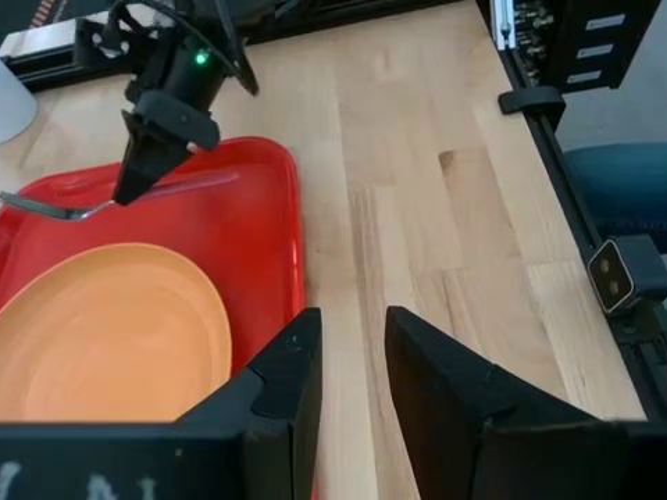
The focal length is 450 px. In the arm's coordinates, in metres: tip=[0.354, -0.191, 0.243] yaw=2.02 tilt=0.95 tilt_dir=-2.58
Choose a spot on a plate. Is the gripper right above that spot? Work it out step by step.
Plate: at (103, 347)
Going straight down, the gripper lands at: (385, 478)
Offset right in the picture ≈ -0.244 m
Offset up in the picture ≈ 0.112 m
Picture right, in the arm's axes = (cos(yaw), sin(yaw)) = (cos(2.02), sin(2.02)) = (-0.434, 0.901)
Picture up, in the arm's axes = (-sin(yaw), cos(yaw)) = (-0.901, -0.434)
Move = offset right × picture right + offset up × picture up = -0.244 × (-0.434, 0.901) + 0.112 × (-0.901, -0.434) = (0.005, -0.268) m
Goal = tip + move = (0.354, -0.191) + (0.005, -0.268) = (0.359, -0.459) m
Length of the move = √(0.005² + (-0.268)²) = 0.268 m
Lined up (within 0.02 m)? 0.268 ≥ 0.02, so no
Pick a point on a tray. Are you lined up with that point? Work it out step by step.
Tray: at (227, 222)
Going straight down, the gripper lands at: (385, 478)
Offset right in the picture ≈ -0.138 m
Offset up in the picture ≈ 0.236 m
Picture right, in the arm's axes = (cos(yaw), sin(yaw)) = (cos(2.02), sin(2.02)) = (-0.434, 0.901)
Picture up, in the arm's axes = (-sin(yaw), cos(yaw)) = (-0.901, -0.434)
Move = offset right × picture right + offset up × picture up = -0.138 × (-0.434, 0.901) + 0.236 × (-0.901, -0.434) = (-0.153, -0.227) m
Goal = tip + move = (0.354, -0.191) + (-0.153, -0.227) = (0.201, -0.418) m
Length of the move = √((-0.153)² + (-0.227)²) = 0.274 m
Lined up (within 0.02 m)? 0.274 ≥ 0.02, so no
